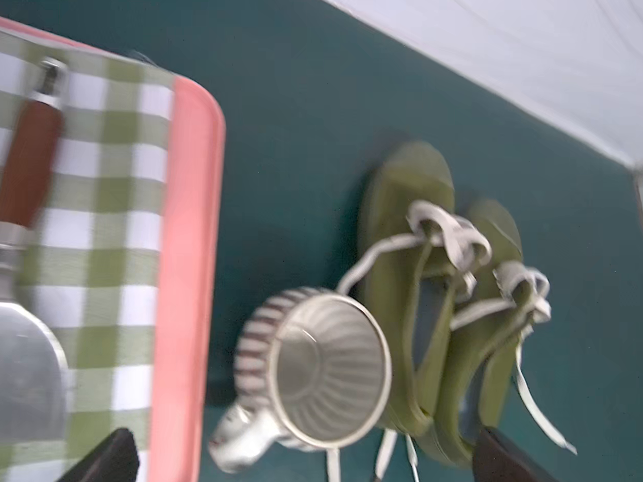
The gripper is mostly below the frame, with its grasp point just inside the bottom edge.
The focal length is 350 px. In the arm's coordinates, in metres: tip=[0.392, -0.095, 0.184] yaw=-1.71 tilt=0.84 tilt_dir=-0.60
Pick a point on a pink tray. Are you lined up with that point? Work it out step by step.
Pink tray: at (179, 318)
Where the gripper would land if lowered straight down: (197, 396)
Error right in the picture ≈ -0.016 m
Error up in the picture ≈ 0.050 m
Picture right, in the arm's axes = (cos(yaw), sin(yaw)) = (cos(-1.71), sin(-1.71)) = (-0.139, -0.990)
Picture up, in the arm's axes = (-sin(yaw), cos(yaw)) = (0.990, -0.139)
Move = error right × picture right + error up × picture up = -0.016 × (-0.139, -0.990) + 0.050 × (0.990, -0.139) = (0.052, 0.009) m
Target = tip + move = (0.392, -0.095) + (0.052, 0.009) = (0.444, -0.086) m
Distance to move = √(0.052² + 0.009²) = 0.053 m
Lined up (within 0.02 m)? 0.053 ≥ 0.02, so no
